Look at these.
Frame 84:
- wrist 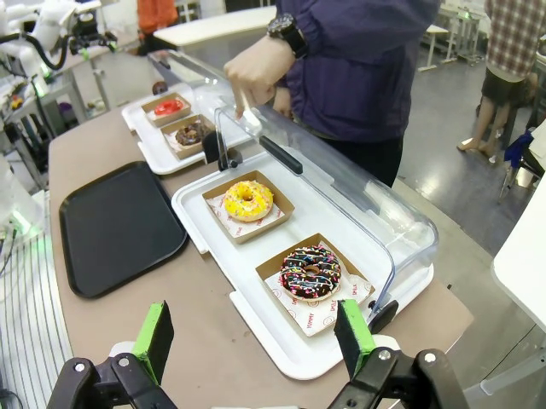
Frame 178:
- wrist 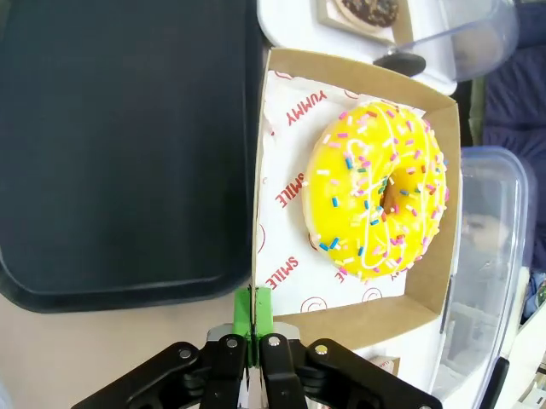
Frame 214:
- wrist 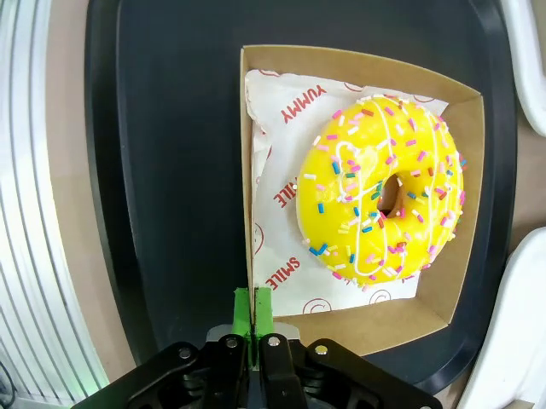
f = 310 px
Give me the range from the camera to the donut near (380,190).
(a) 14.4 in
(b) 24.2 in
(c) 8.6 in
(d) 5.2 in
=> (d) 5.2 in
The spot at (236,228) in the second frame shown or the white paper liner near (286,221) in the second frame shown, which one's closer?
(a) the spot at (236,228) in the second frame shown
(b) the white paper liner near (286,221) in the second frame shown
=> (b) the white paper liner near (286,221) in the second frame shown
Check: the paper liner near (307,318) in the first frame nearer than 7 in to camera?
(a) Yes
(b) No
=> (b) No
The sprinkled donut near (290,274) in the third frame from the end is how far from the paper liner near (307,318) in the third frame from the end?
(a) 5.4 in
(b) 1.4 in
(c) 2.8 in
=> (c) 2.8 in
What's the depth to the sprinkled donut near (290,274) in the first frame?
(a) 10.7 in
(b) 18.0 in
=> (b) 18.0 in
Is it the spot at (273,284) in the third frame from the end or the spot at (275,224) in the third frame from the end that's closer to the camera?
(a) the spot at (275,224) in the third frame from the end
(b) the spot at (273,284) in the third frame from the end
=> (b) the spot at (273,284) in the third frame from the end
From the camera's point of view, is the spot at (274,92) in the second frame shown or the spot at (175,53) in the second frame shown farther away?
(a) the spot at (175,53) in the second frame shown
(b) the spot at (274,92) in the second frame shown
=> (a) the spot at (175,53) in the second frame shown
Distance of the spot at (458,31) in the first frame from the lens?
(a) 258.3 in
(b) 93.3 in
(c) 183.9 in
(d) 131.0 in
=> (d) 131.0 in
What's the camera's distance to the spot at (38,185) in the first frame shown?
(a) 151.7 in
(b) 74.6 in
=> (b) 74.6 in
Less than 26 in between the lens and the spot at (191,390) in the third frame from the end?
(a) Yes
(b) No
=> (a) Yes
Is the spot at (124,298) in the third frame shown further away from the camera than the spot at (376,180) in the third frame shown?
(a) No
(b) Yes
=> (b) Yes
